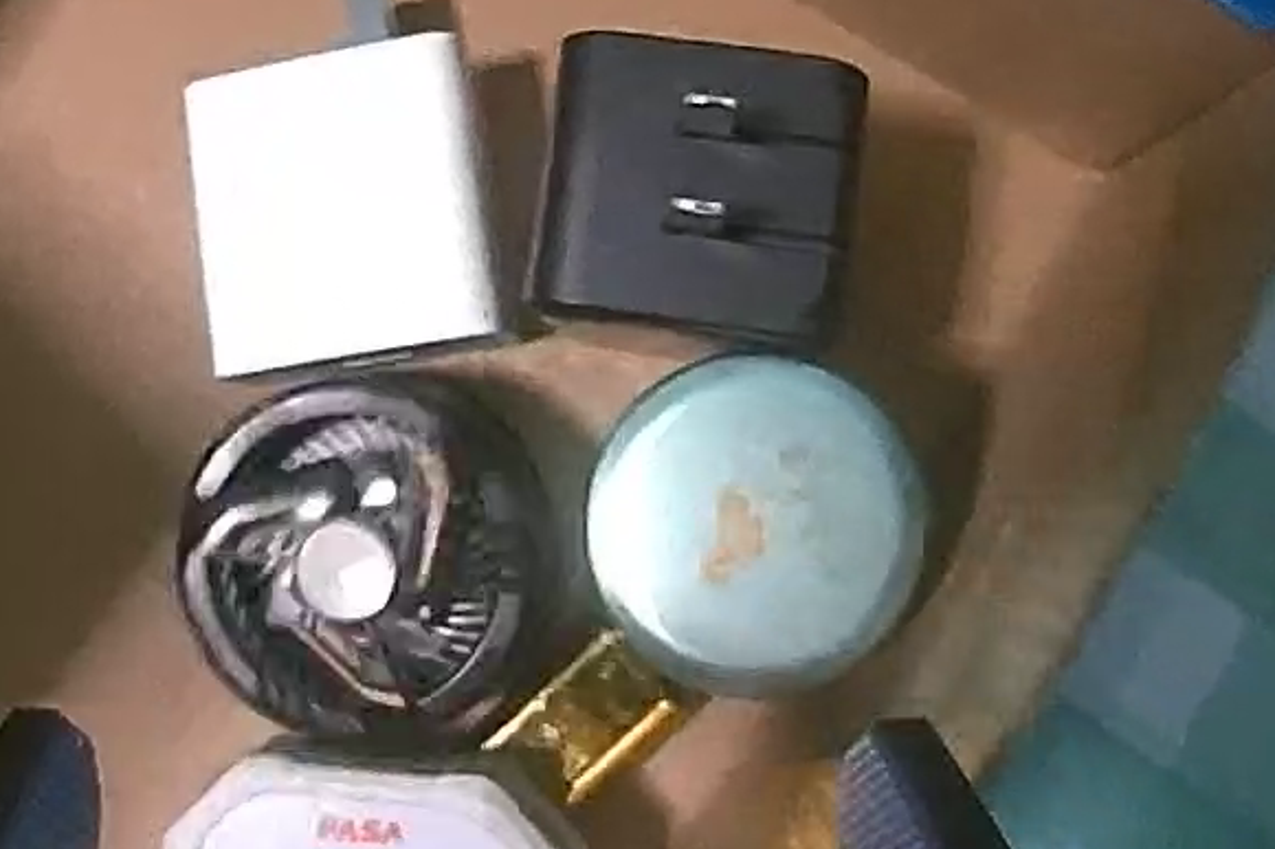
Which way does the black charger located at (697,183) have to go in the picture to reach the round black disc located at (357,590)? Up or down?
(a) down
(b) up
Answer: (a) down
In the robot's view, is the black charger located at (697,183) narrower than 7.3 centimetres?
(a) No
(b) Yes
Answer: (b) Yes
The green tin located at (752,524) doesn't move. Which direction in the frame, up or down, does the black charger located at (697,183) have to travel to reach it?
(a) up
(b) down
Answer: (b) down
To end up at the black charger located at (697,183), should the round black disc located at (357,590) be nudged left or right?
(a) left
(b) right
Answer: (b) right
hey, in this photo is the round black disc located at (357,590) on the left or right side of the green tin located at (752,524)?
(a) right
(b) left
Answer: (b) left
